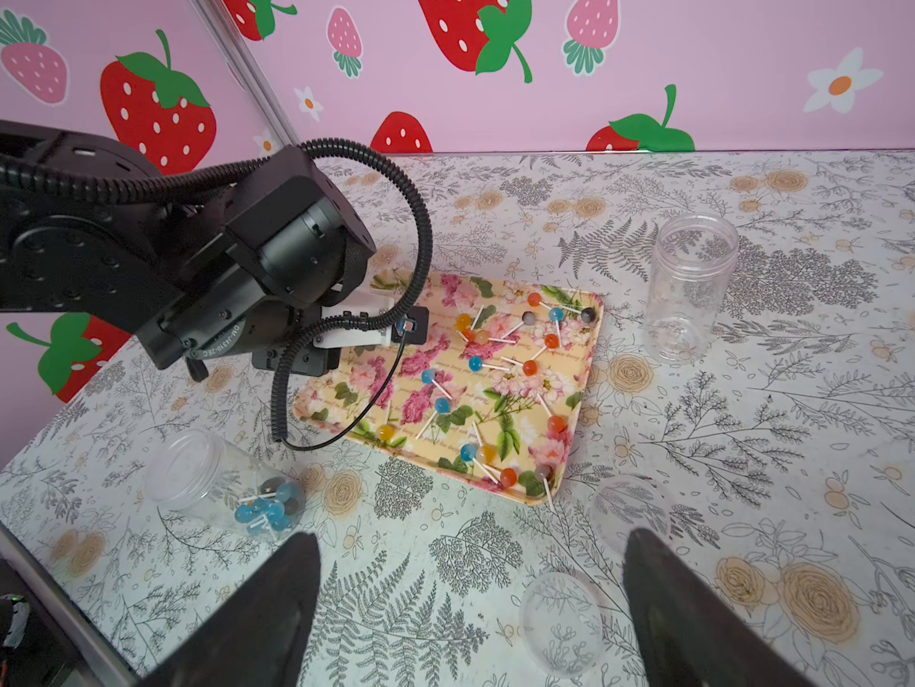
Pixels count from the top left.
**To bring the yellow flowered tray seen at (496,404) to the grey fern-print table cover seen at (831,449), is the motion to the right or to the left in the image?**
Right.

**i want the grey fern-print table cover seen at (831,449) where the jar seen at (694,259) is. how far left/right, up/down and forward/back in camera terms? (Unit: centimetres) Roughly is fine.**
10 centimetres to the left, 13 centimetres up, 1 centimetre forward.

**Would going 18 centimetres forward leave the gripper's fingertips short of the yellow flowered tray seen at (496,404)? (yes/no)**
Yes.

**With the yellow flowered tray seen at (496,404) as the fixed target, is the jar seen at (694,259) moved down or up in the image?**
Down.

